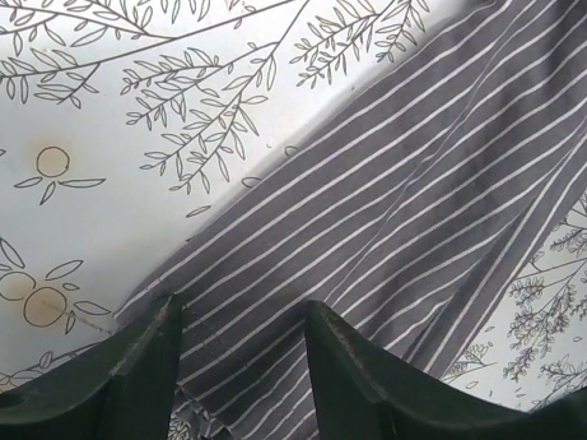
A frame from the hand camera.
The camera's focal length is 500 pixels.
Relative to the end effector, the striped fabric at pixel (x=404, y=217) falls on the right.
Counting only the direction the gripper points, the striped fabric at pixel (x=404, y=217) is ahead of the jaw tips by 3 cm.
